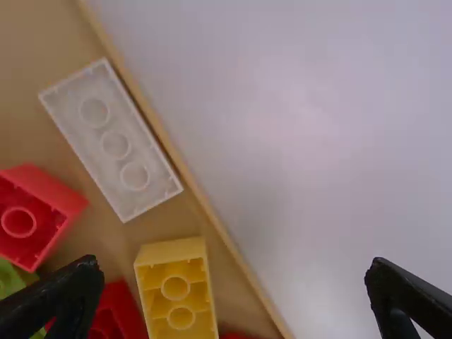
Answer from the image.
<question>Hey, is the small yellow block @ (x=171, y=268) within 66 mm of your fingertips right now? Reply YES or NO.</question>
<answer>YES</answer>
<question>how much do we shift the wrist sideways to center the fingers on the white block @ (x=90, y=106)</question>
<answer>Left: 61 mm</answer>
<question>In this wrist-cam shot, should you move up or down to point straight at the white block @ (x=90, y=106)?</question>
<answer>Up</answer>
<question>Please say if the red square block @ (x=38, y=206) is on the left or right of the tool.</question>
<answer>Left</answer>
<question>From this vantage point, how far off is the white block @ (x=90, y=106)?</question>
<answer>117 mm</answer>
